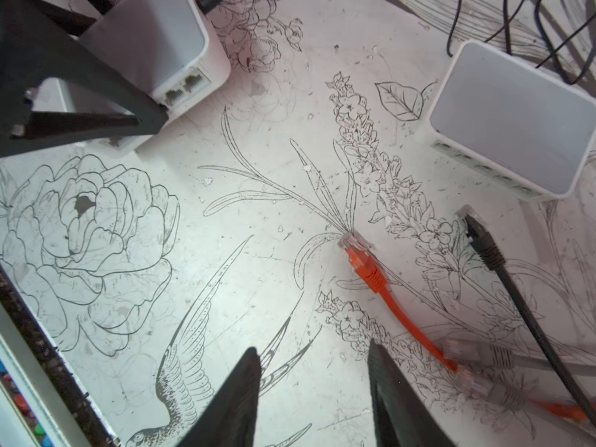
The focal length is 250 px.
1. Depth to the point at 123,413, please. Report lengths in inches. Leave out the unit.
7.4
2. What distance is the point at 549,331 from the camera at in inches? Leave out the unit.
6.6
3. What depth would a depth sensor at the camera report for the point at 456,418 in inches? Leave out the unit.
6.7
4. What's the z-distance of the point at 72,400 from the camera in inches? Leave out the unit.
7.9
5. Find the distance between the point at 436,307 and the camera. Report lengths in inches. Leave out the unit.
6.9
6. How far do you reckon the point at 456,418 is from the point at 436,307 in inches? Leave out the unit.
2.8
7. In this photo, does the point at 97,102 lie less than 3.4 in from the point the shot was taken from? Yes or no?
no
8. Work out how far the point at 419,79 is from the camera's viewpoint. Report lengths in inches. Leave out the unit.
7.2
